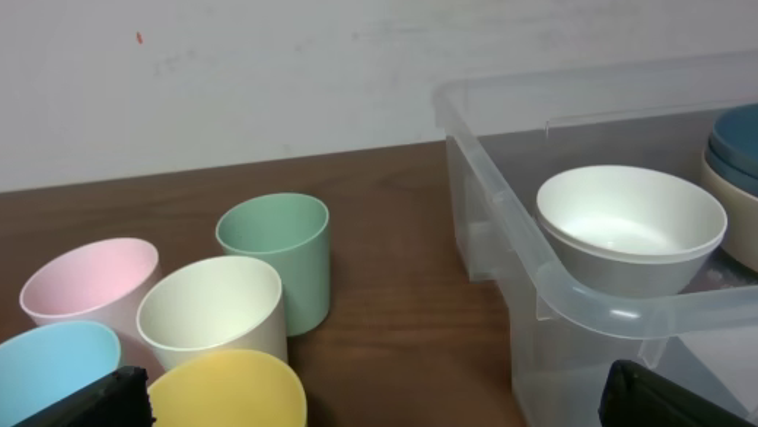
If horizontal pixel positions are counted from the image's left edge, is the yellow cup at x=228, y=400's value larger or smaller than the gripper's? smaller
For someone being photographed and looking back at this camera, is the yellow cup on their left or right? right
